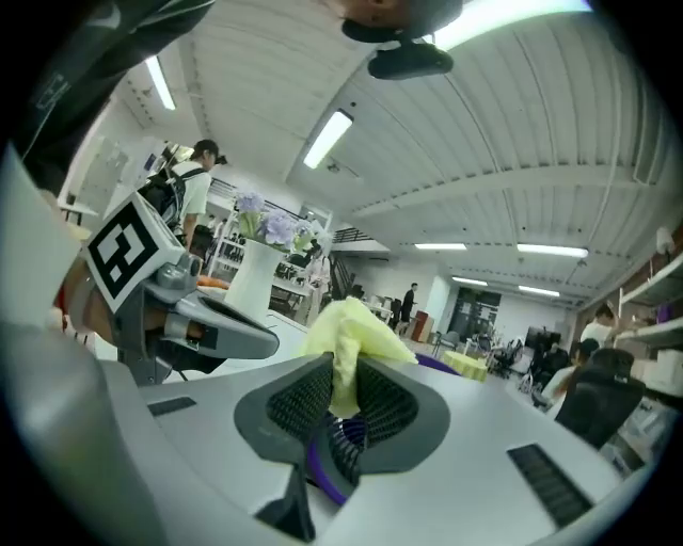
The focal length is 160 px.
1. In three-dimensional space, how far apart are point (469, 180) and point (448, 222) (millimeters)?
1308 mm
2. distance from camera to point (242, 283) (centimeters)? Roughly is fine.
26 cm
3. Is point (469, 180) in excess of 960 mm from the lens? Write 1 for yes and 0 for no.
1
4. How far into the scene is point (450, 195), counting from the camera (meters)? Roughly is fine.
1.99 m
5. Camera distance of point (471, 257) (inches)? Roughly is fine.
148 in
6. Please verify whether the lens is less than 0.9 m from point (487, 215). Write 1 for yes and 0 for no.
0
